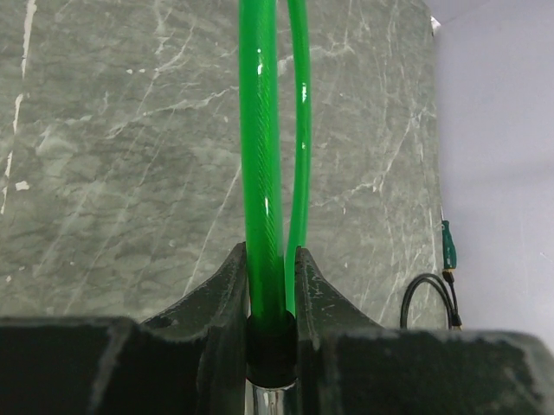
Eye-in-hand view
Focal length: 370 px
The point at (41,267) or the point at (379,293): which one is nearer the camera?
Answer:
point at (41,267)
The point at (273,105) nearer to the lens than the point at (327,83)? Yes or no?
Answer:
Yes
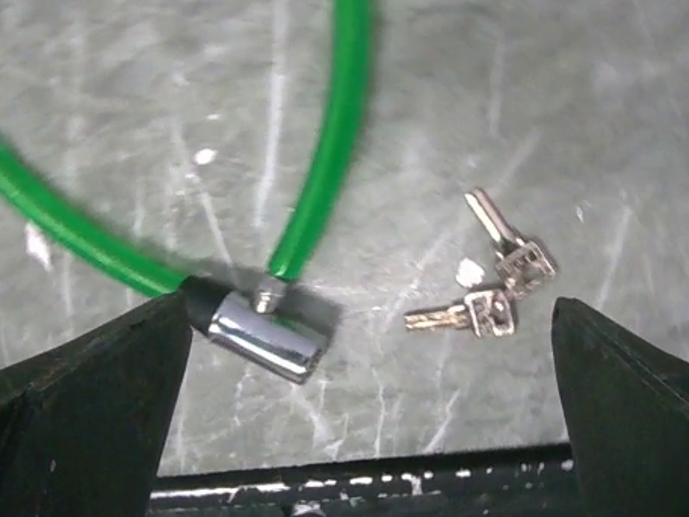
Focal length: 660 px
The point at (290,95) or the point at (609,37): which one is nearer the camera?
Answer:
point at (609,37)
The point at (460,29) nearer to the lens than the point at (61,12)? Yes or no?
Answer:
Yes
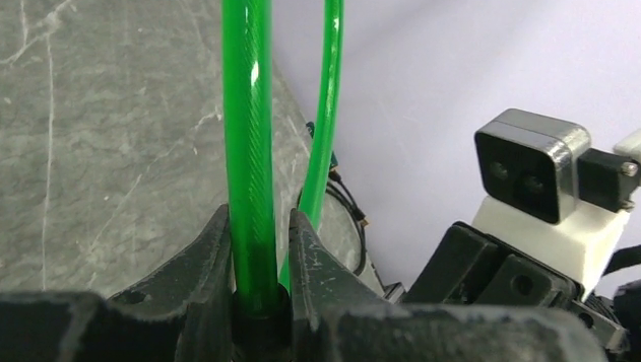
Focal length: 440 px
The point at (242,158) or the point at (607,198): which one is nearer the camera?
Answer:
point at (242,158)
The point at (132,277) nearer to the lens than the point at (619,52)? Yes or no?
Answer:
Yes
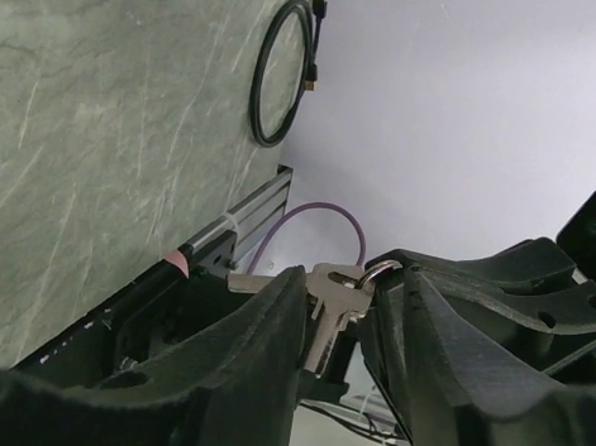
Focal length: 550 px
The point at (5,257) or the point at (456,252): which one is nearer the camera?
Answer:
point at (5,257)
The point at (591,337) nearer to the lens than the point at (433,133)? Yes or no?
Answer:
Yes
